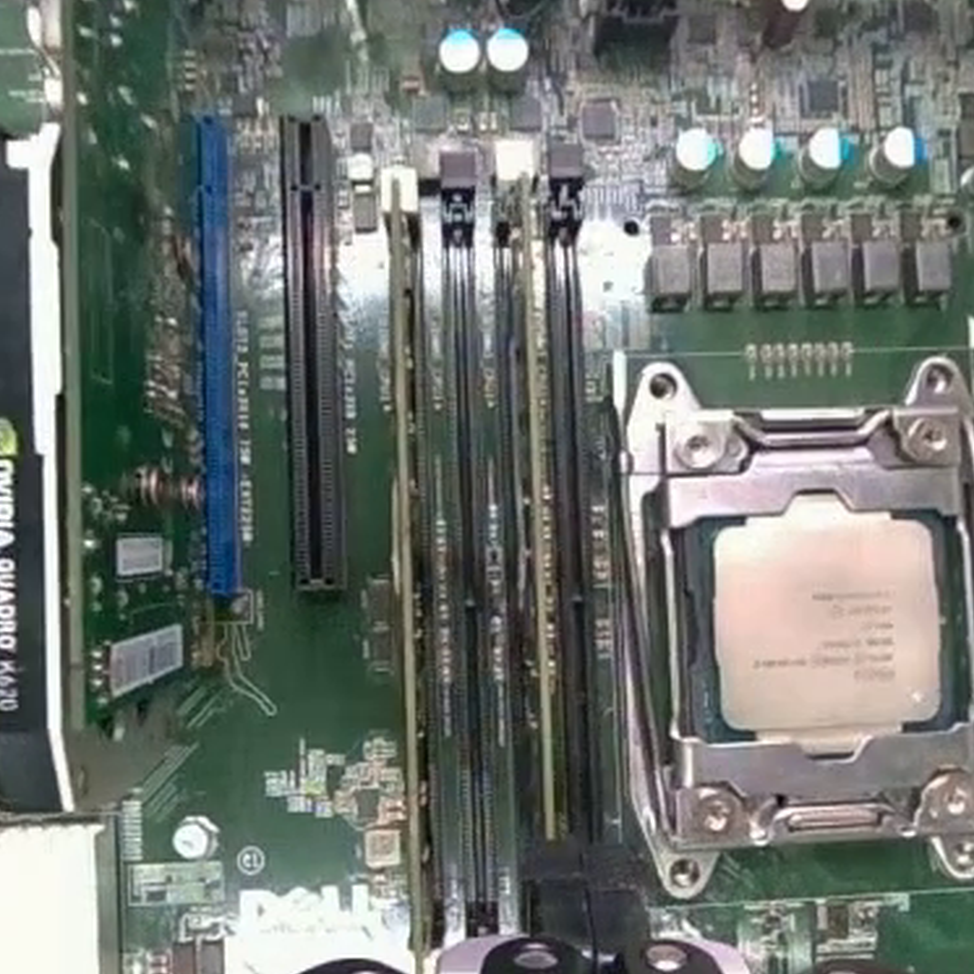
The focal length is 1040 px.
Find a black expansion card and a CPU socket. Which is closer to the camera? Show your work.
Black expansion card: at (11, 481), depth ≈ 12.9 cm
CPU socket: at (826, 620), depth ≈ 19.6 cm
Comparison: 12.9 < 19.6
Closer: black expansion card
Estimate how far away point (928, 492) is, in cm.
19.9
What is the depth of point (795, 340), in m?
0.21
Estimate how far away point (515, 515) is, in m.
0.20
